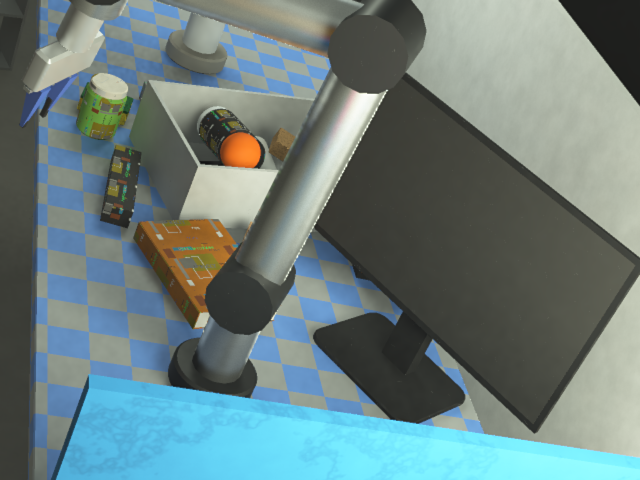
Prompt: The jar near (102,106) vs the monitor near (464,266): is the first one nearer the camera? True or false?
Response: False

Prompt: Can you tell me which is farther away, the box near (121,187) or point (471,387)?
Response: point (471,387)

Prompt: How far back from the lens is point (621,257) (metres)? Leave out the unit.
Response: 1.5

Prompt: Which is farther out, point (433,374) or point (392,437)?
Response: point (433,374)

